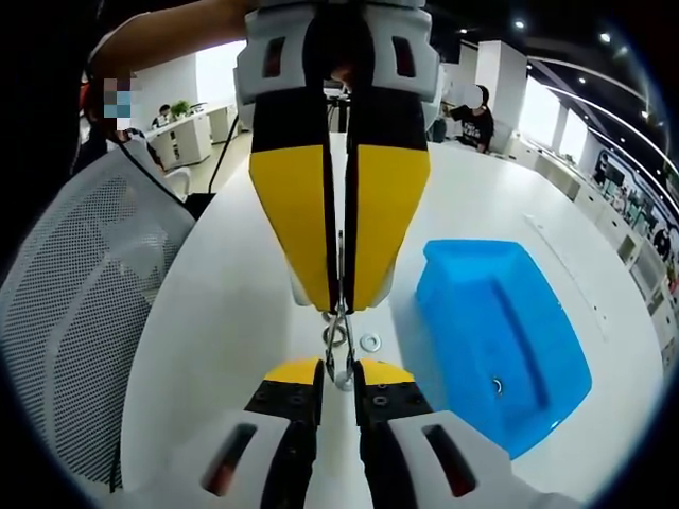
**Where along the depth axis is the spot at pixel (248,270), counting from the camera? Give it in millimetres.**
The spot at pixel (248,270) appears at a camera distance of 207 mm.

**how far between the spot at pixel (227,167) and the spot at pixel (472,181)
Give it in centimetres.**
The distance of the spot at pixel (227,167) from the spot at pixel (472,181) is about 268.5 cm.

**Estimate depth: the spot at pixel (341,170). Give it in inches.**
The range from the camera to the spot at pixel (341,170) is 15.7 in.

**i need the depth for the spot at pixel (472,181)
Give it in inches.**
Looking through the camera, the spot at pixel (472,181) is about 16.3 in away.

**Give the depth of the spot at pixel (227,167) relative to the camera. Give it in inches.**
The spot at pixel (227,167) is at a depth of 90.5 in.

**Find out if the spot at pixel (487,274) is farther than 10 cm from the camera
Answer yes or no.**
Yes

